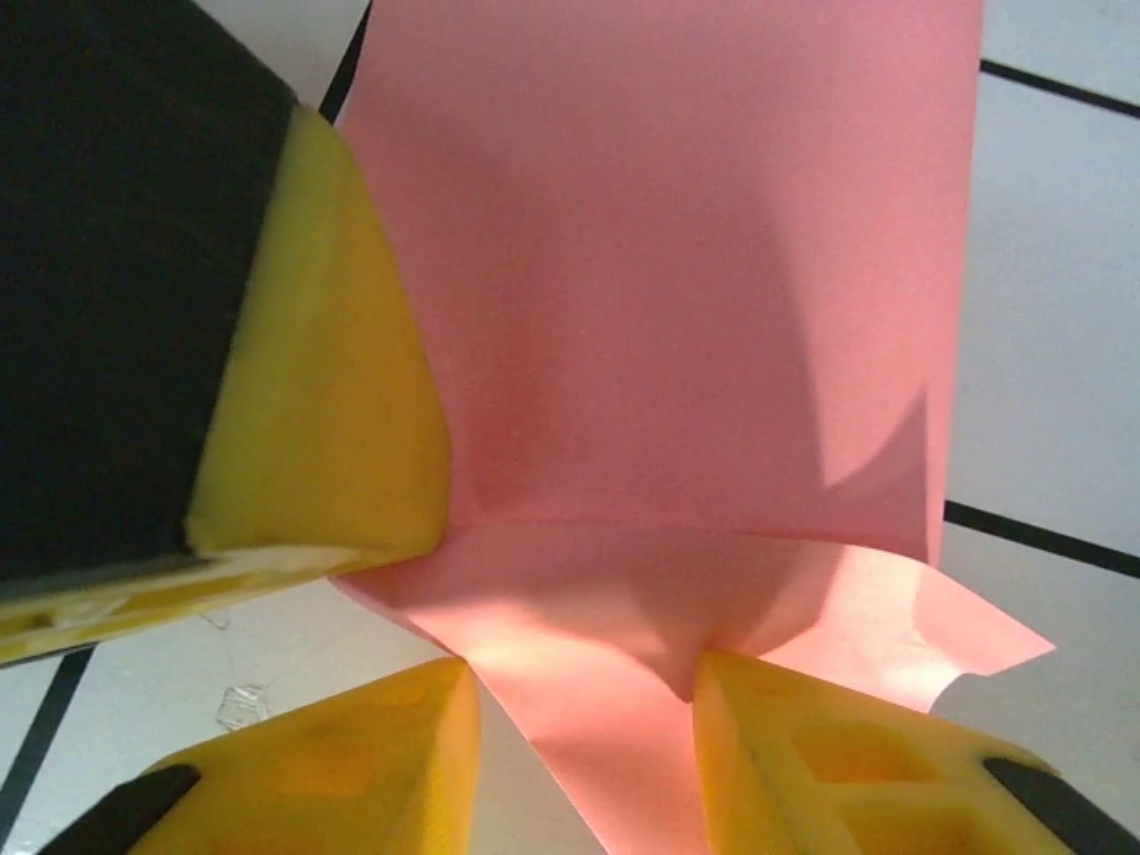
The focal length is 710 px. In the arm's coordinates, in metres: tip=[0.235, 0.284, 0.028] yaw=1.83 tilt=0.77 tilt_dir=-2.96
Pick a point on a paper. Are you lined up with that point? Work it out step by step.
Paper: at (674, 221)
Where the gripper would land if lowered vertically: (577, 689)
Error right in the picture ≈ 0.020 m
Error up in the picture ≈ 0.084 m
Picture right, in the arm's axes = (cos(yaw), sin(yaw)) = (cos(1.83), sin(1.83)) = (-0.256, 0.967)
Picture up, in the arm's axes = (-sin(yaw), cos(yaw)) = (-0.967, -0.256)
Move = error right · picture right + error up · picture up = 0.020 · (-0.256, 0.967) + 0.084 · (-0.967, -0.256) = (-0.086, -0.002) m
Goal = tip + move = (0.235, 0.284) + (-0.086, -0.002) = (0.149, 0.282) m
Distance to move = √((-0.086)² + (-0.002)²) = 0.086 m
Lined up (within 0.02 m)? 0.086 ≥ 0.02, so no
